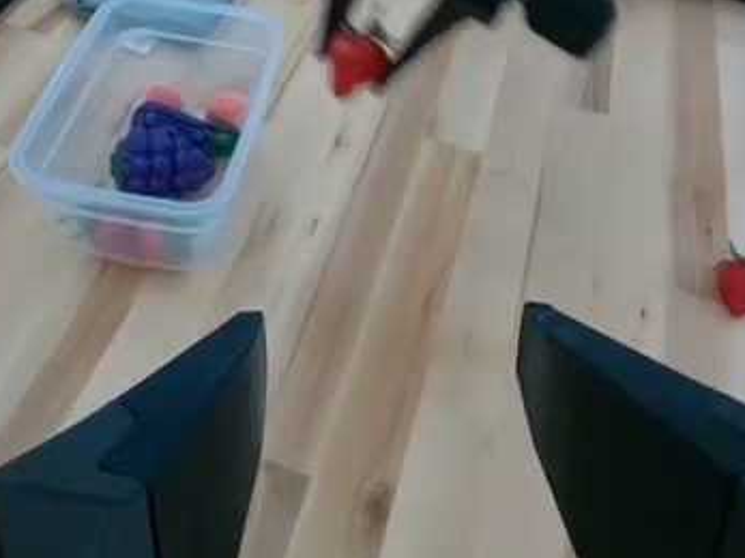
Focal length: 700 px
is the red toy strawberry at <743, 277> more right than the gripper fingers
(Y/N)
Y

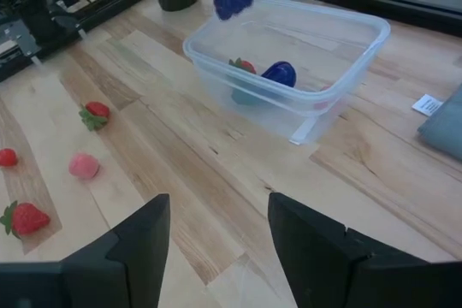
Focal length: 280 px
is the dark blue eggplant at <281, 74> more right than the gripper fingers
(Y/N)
Y

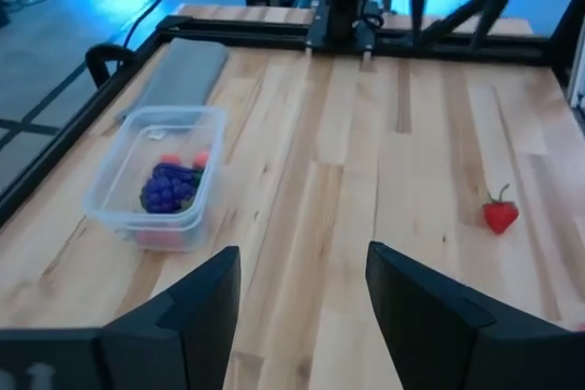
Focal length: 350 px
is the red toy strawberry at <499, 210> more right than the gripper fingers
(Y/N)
Y

